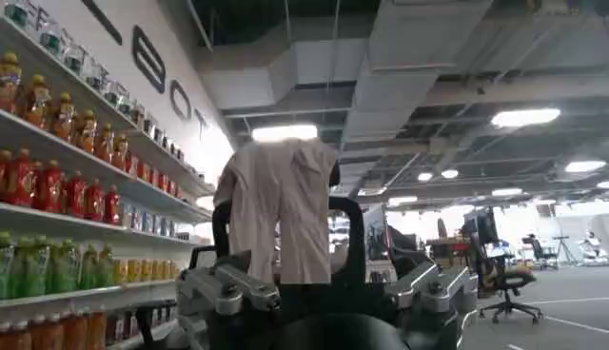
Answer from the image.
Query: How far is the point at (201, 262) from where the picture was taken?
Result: roughly 112.5 centimeters
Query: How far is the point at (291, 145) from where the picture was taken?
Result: roughly 57.9 centimeters
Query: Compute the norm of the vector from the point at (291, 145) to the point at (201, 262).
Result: roughly 74.2 centimeters
